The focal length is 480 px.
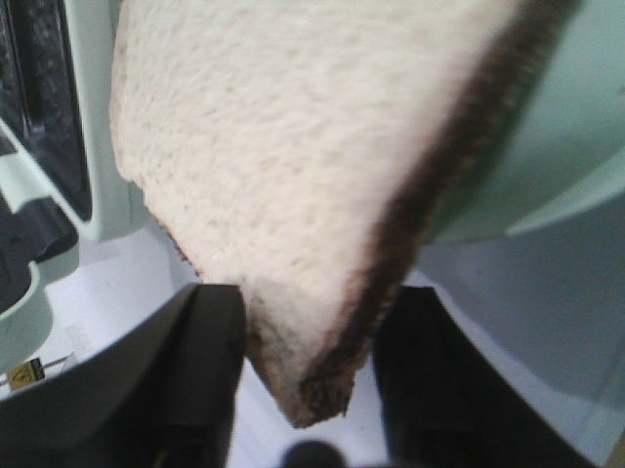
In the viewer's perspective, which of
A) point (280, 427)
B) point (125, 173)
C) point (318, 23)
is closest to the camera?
point (318, 23)

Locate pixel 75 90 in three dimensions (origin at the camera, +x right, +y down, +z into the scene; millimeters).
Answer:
(-91, -47, 186)

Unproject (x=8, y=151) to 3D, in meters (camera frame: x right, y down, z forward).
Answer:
(-0.204, -0.041, 0.323)

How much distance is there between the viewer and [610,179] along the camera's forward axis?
0.321ft

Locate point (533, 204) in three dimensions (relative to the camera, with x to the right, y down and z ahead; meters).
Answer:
(0.050, -0.002, 0.110)

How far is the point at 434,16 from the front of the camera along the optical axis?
8.3 centimetres

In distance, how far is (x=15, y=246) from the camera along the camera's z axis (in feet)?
0.77

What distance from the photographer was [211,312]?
104 mm

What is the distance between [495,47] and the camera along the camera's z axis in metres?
0.09

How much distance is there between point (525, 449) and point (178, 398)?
0.06m

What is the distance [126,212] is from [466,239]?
0.15m

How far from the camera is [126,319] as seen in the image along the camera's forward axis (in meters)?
0.44

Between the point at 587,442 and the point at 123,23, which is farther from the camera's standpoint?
the point at 123,23

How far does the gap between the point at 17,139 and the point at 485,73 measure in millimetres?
319

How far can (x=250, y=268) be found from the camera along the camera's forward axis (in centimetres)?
11.6

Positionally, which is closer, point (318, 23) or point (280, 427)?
point (318, 23)

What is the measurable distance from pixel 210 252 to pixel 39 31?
180 millimetres

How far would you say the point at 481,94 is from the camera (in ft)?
0.29

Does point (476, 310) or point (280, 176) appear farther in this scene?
point (476, 310)

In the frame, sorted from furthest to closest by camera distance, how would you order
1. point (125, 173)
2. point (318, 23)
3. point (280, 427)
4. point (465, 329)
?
point (280, 427)
point (125, 173)
point (465, 329)
point (318, 23)

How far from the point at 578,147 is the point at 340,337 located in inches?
2.45

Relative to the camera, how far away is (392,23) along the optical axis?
0.09m

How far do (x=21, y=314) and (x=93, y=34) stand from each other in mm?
119
